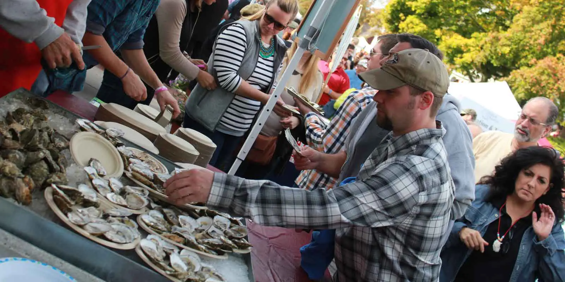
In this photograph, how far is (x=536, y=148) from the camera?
3.67m

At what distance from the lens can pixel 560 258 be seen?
136 inches

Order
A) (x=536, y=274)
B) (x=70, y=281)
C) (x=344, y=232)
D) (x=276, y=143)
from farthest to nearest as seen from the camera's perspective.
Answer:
(x=276, y=143)
(x=536, y=274)
(x=344, y=232)
(x=70, y=281)

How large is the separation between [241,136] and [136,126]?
1.47 m

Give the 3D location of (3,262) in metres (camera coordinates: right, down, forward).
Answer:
(-0.57, 0.25, 0.95)

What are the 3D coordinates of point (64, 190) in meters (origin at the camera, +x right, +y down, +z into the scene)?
(-0.62, 0.14, 1.33)

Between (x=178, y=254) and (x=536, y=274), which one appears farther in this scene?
(x=536, y=274)

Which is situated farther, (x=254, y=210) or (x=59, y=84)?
(x=59, y=84)

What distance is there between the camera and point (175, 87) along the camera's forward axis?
479 centimetres

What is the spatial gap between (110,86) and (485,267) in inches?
117

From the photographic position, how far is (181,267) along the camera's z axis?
135 cm

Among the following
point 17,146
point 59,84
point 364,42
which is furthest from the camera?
point 364,42

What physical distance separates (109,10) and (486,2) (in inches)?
910

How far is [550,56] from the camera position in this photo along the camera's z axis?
17453 millimetres

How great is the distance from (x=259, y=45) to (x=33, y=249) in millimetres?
2613

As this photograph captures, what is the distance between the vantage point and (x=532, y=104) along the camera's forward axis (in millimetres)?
4832

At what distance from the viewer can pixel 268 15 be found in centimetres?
334

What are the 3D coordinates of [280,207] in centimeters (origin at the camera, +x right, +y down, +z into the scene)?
(-1, 23, 159)

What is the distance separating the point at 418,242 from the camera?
176 cm

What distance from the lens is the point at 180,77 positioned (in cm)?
516

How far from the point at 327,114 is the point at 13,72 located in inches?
179

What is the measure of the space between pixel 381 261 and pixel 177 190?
32.6 inches

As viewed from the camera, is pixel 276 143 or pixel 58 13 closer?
pixel 58 13
